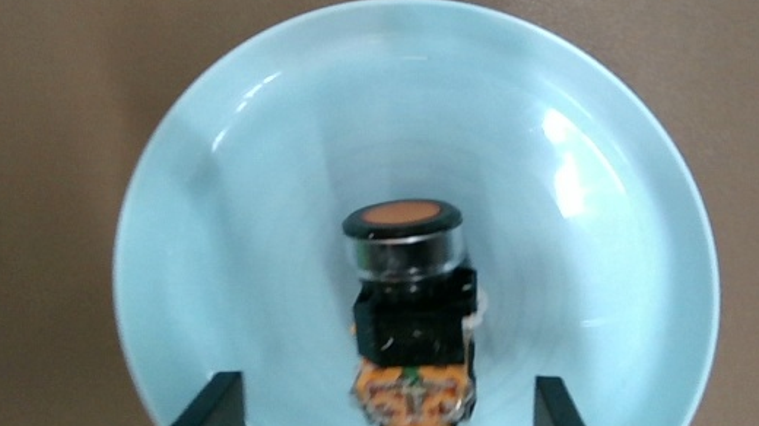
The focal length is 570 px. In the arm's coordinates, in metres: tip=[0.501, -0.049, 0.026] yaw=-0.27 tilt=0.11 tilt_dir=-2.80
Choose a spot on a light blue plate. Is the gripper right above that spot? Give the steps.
Light blue plate: at (358, 104)
Spot straight below the gripper: (395, 393)
Error right in the picture ≈ -0.013 m
Error up in the picture ≈ 0.084 m
Picture right, in the arm's axes = (cos(yaw), sin(yaw)) = (cos(-0.27), sin(-0.27)) = (0.964, -0.267)
Picture up, in the arm's axes = (-sin(yaw), cos(yaw)) = (0.267, 0.964)
Move = error right × picture right + error up × picture up = -0.013 × (0.964, -0.267) + 0.084 × (0.267, 0.964) = (0.010, 0.084) m
Target = tip + move = (0.501, -0.049) + (0.010, 0.084) = (0.511, 0.035) m
Length of the move = √(0.010² + 0.084²) = 0.085 m
Lined up (within 0.02 m)? 0.085 ≥ 0.02, so no
